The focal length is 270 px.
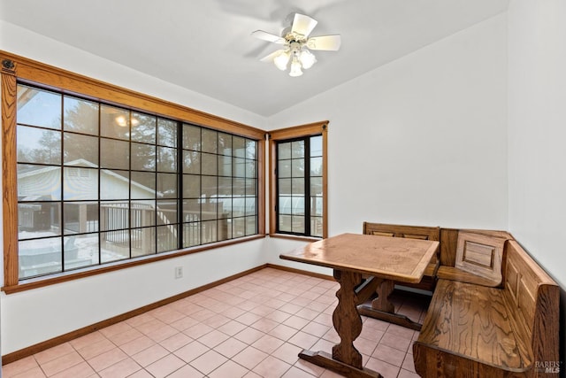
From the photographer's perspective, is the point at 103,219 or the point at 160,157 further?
the point at 160,157

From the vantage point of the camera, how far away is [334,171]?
155 inches

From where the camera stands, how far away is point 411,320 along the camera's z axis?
273 centimetres

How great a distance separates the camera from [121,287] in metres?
2.75

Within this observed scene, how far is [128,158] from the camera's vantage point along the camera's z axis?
2.94 meters

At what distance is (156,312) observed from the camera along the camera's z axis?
296 centimetres

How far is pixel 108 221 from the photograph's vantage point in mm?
2779

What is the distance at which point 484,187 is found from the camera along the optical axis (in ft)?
9.44

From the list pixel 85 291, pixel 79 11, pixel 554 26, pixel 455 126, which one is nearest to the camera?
pixel 554 26

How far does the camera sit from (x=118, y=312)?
107 inches

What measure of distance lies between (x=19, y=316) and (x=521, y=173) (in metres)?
4.19

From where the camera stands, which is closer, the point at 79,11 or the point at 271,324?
the point at 79,11

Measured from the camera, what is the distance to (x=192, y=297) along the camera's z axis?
334 cm

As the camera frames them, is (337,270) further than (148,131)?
No

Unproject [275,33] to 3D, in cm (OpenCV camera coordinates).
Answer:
(-7, -149, 260)

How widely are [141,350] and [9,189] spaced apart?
64.7 inches

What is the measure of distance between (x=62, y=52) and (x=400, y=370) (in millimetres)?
3749

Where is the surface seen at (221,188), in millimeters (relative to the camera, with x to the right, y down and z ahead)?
(-911, -13, 4035)

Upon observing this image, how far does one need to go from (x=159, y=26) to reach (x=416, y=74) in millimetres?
2831

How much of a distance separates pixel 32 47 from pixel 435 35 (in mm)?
3851

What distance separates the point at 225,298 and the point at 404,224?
2.38 meters

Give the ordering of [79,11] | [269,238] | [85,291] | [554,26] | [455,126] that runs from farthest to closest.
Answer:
[269,238]
[455,126]
[85,291]
[79,11]
[554,26]

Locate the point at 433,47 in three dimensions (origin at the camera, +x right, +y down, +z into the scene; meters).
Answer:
(1.76, -1.65, 3.17)
